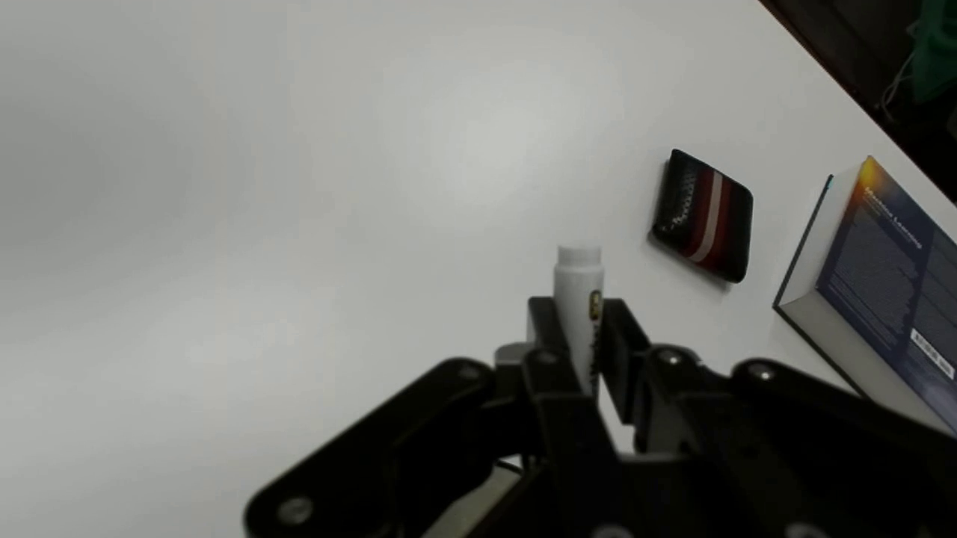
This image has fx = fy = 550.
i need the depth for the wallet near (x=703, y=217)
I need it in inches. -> 18.5 inches from the camera.
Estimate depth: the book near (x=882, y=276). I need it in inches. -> I'd say 20.2 inches.
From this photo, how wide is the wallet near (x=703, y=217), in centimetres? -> Best guess: 9.0 centimetres.
